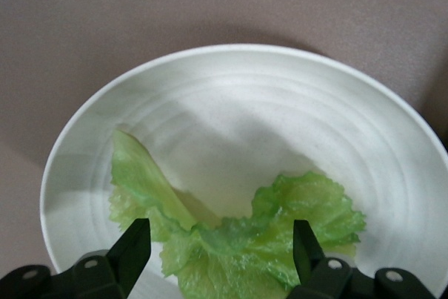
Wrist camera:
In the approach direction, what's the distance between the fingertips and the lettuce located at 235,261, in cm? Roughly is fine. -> 1cm.
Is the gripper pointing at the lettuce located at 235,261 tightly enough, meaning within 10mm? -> no
